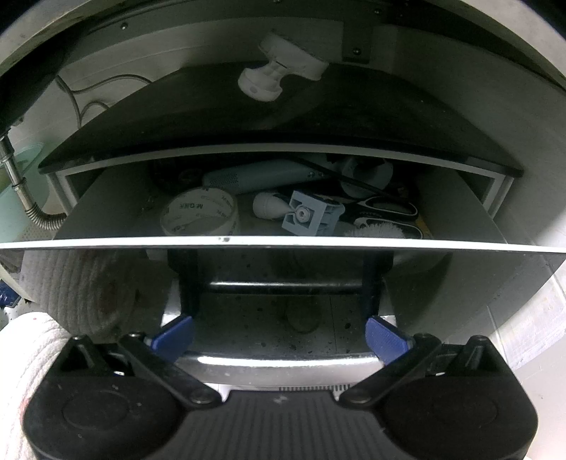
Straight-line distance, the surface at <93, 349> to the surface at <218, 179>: 28.0 centimetres.
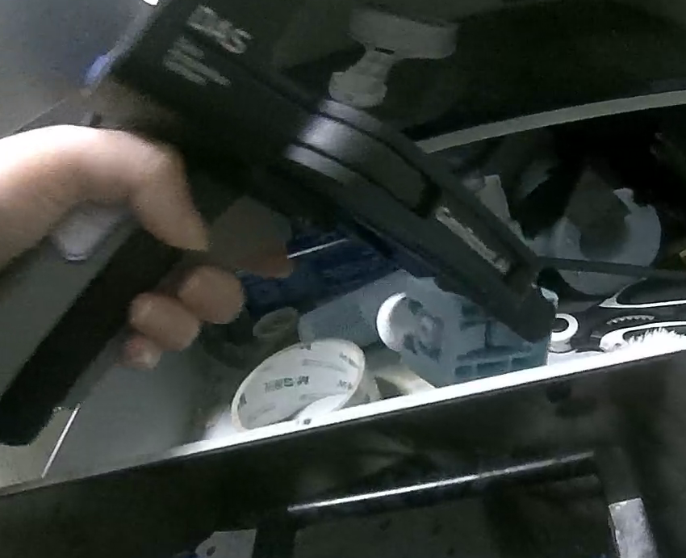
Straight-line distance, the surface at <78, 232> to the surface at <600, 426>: 15.3 centimetres.
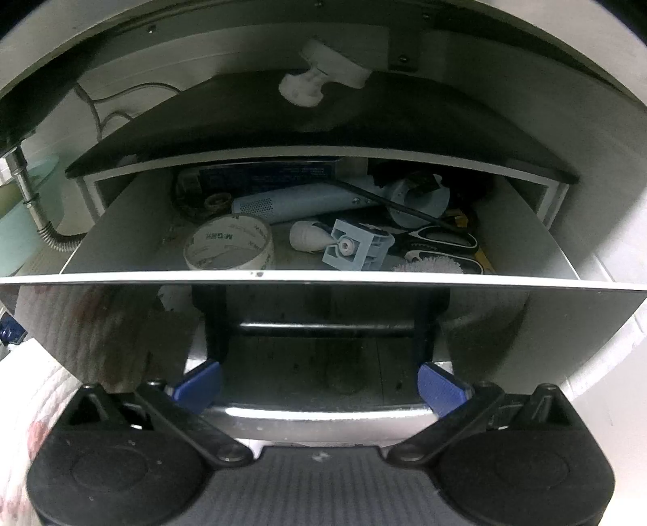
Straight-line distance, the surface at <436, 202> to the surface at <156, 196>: 33.8 centimetres.
